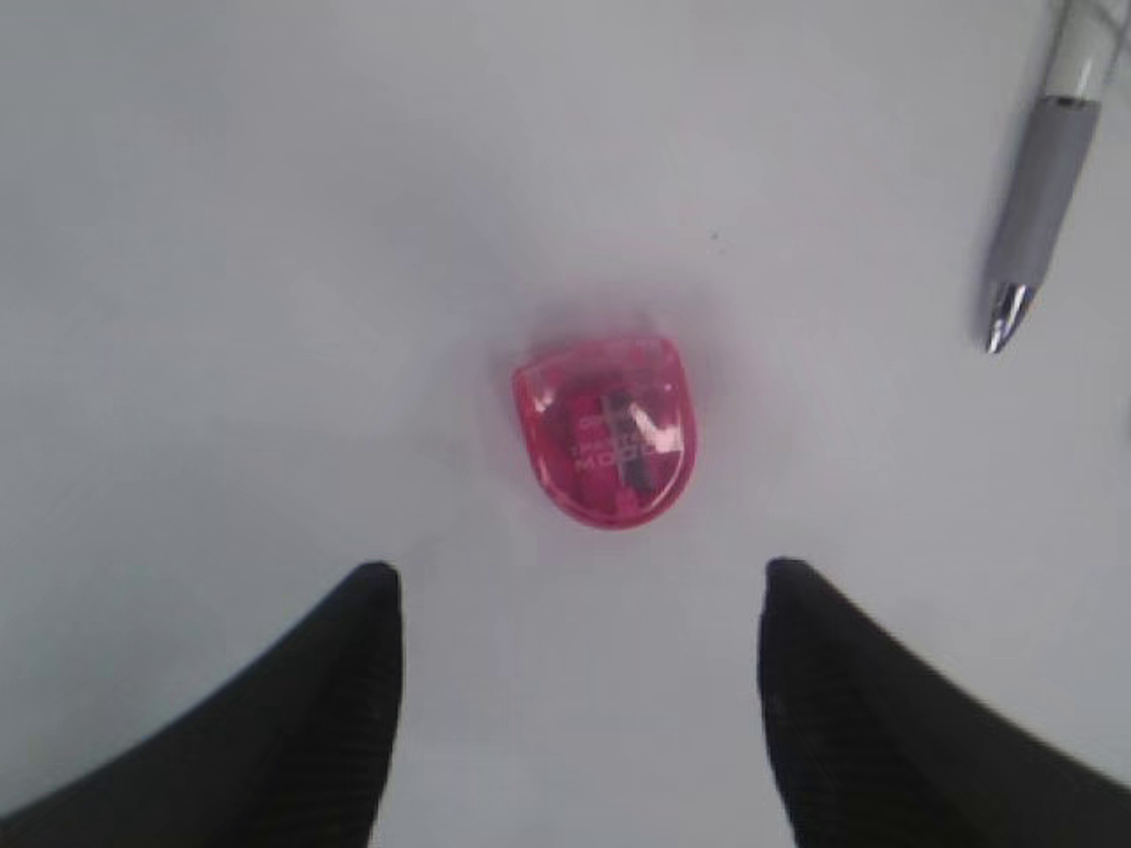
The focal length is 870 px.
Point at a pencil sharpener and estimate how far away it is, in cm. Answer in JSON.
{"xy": [607, 416], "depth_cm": 18.3}
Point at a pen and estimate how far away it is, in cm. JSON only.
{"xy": [1066, 113], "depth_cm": 18.2}
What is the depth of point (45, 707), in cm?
20.6
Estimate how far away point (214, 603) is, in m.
0.203
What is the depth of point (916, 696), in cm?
8.3
